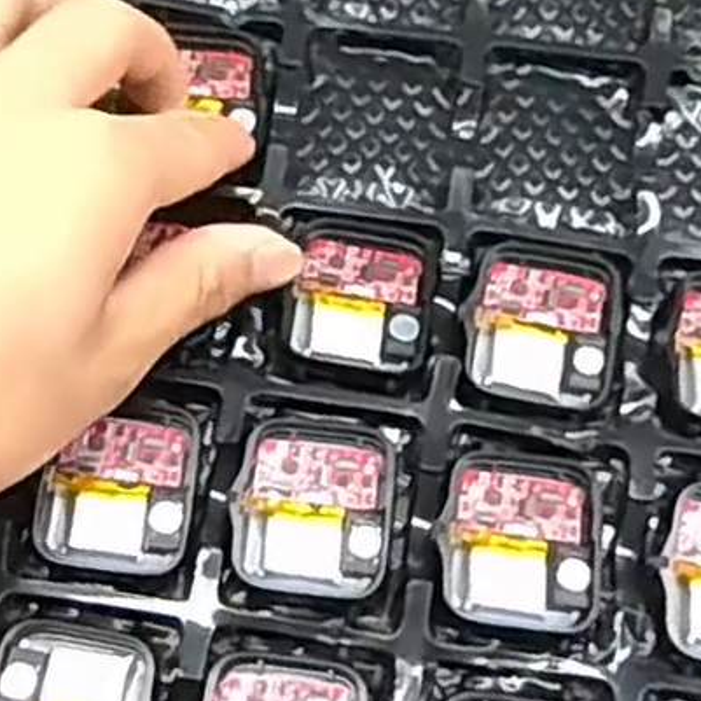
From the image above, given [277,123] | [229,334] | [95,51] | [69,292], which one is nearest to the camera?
[69,292]

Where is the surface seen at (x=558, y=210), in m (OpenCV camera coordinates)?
(0.056, -0.037, 0.323)

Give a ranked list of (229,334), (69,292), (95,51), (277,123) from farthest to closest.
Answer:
(277,123), (229,334), (95,51), (69,292)

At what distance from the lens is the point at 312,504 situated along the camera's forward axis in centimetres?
27.9

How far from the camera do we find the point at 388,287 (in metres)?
0.30

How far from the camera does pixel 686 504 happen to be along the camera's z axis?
282 millimetres

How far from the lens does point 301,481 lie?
0.919 ft

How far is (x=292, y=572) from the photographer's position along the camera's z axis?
272 millimetres

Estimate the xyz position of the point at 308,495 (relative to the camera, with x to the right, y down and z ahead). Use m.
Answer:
(-0.010, 0.035, 0.279)

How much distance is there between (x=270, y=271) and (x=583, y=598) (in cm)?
10.8

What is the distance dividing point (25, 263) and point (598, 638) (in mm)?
154

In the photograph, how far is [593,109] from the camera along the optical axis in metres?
0.34

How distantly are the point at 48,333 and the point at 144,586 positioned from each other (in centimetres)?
7.3

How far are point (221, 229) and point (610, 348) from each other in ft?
0.34

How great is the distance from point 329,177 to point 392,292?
0.04 m

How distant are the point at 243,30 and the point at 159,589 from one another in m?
0.16

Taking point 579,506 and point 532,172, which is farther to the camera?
point 532,172

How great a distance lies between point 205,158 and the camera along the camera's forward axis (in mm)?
279

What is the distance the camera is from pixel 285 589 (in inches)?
10.66

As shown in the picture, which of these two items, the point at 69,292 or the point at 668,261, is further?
the point at 668,261

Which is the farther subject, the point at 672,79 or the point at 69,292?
the point at 672,79

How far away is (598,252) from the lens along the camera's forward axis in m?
0.31

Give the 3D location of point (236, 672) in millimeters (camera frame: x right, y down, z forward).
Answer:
(-26, 73, 257)
